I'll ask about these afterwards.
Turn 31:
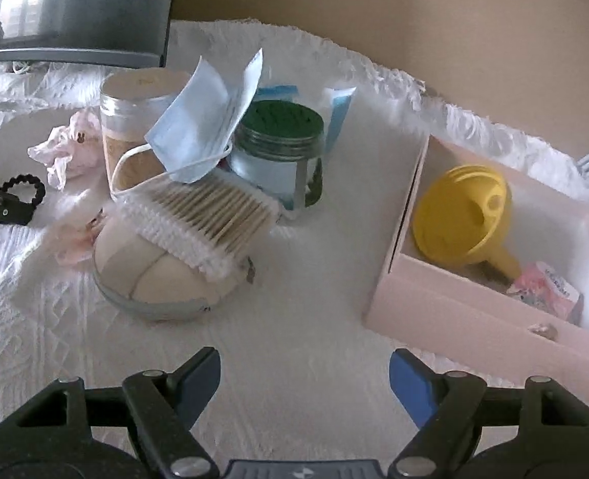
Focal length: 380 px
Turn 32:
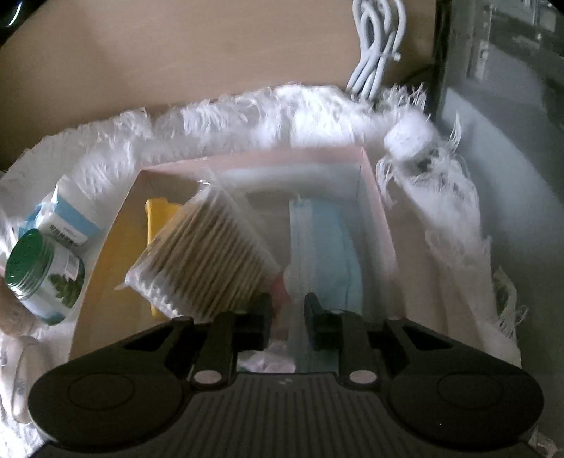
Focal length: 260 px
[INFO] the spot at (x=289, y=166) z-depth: 20.8 cm
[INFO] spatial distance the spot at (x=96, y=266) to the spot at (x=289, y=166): 16.5 cm
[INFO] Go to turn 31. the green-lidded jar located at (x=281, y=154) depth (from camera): 27.3 cm
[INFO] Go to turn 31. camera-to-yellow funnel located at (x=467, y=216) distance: 30.8 cm
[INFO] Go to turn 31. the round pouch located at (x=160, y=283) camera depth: 20.9 cm
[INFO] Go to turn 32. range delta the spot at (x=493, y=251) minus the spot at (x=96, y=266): -2.1 cm
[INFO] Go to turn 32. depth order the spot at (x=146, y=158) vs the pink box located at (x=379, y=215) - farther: The spot at (x=146, y=158)
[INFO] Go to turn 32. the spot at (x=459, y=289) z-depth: 12.5 cm
